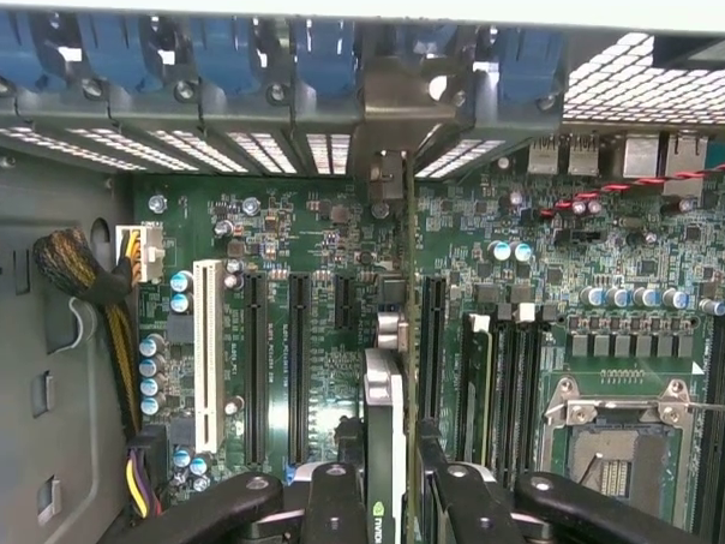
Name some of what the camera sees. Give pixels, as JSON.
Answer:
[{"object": "gpu", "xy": [383, 467]}]

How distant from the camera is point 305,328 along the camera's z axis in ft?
0.72

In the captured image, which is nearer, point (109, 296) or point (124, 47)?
point (124, 47)

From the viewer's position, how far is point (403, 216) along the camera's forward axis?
0.714ft

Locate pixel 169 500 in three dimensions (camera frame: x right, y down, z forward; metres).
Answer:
(-0.091, 0.107, 0.218)

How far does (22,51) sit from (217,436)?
16.9cm

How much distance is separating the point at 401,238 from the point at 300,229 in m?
0.05

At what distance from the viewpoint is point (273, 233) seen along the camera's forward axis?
0.22 m

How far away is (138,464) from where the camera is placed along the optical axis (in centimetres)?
19.7

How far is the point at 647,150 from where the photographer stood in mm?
194

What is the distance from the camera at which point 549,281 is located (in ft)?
0.73

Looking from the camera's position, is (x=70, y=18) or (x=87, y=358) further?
(x=87, y=358)

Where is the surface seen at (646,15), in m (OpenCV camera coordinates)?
(0.041, -0.037, 0.068)

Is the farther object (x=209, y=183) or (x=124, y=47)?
(x=209, y=183)

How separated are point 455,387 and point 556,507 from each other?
0.437ft

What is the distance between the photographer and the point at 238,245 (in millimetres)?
215

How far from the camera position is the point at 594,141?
20.2 cm

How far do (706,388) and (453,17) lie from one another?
9.71 inches
